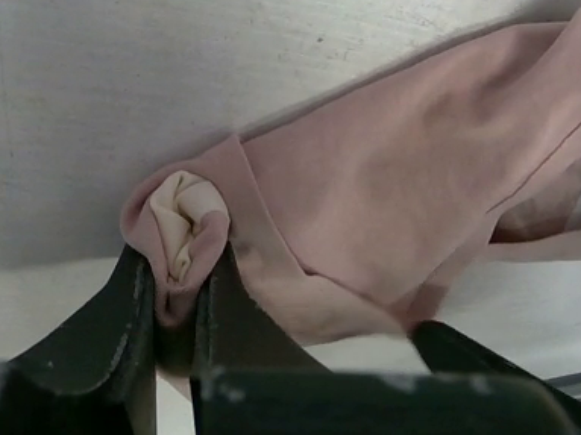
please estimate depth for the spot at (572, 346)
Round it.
14 inches
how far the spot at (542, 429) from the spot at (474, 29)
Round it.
5 inches
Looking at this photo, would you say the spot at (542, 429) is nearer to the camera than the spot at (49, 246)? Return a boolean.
True
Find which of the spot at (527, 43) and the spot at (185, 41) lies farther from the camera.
The spot at (527, 43)
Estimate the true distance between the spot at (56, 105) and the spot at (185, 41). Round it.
1 inch
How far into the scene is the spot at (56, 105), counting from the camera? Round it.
4 inches
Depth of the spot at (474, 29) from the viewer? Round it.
6 inches
